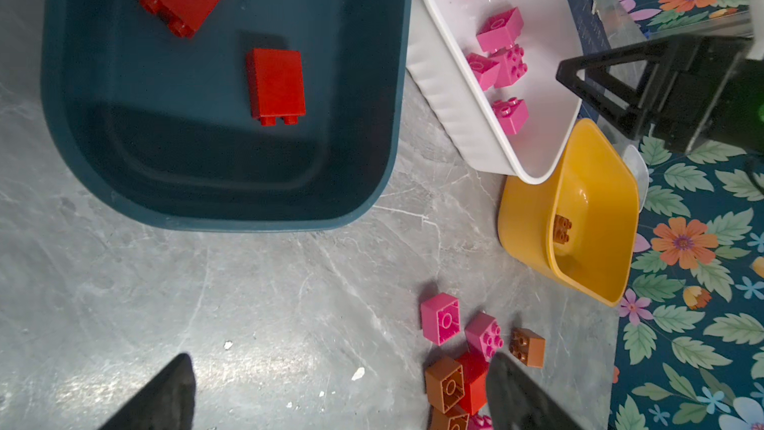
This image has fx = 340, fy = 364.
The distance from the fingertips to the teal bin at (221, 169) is 14.7cm.
